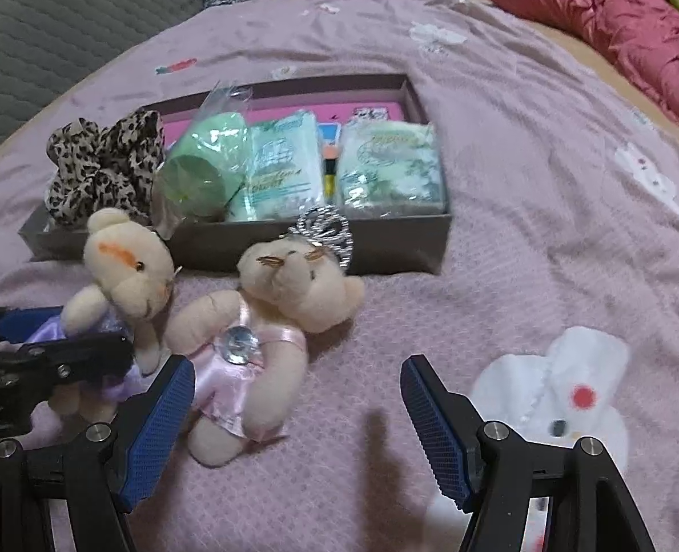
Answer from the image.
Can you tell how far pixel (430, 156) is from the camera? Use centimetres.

Estimated at 17.6 cm.

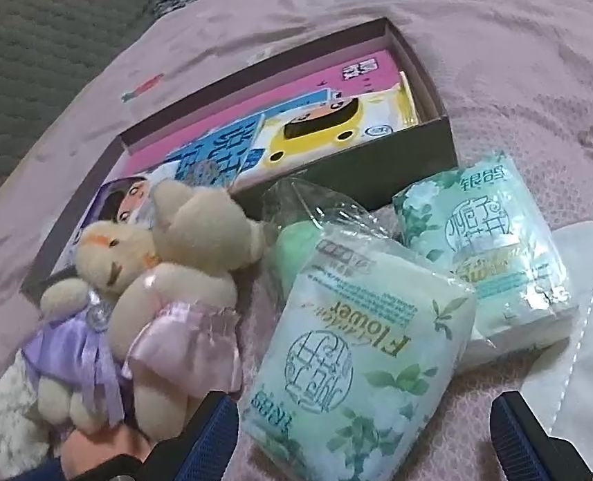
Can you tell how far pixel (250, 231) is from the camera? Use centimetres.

Estimated at 19.8 cm.

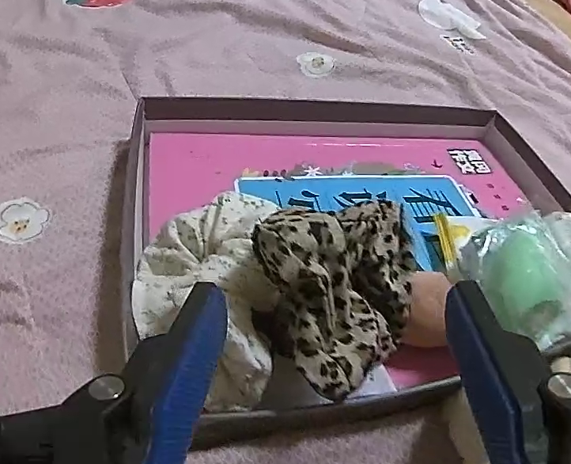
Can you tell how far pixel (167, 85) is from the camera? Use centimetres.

Estimated at 37.5 cm.

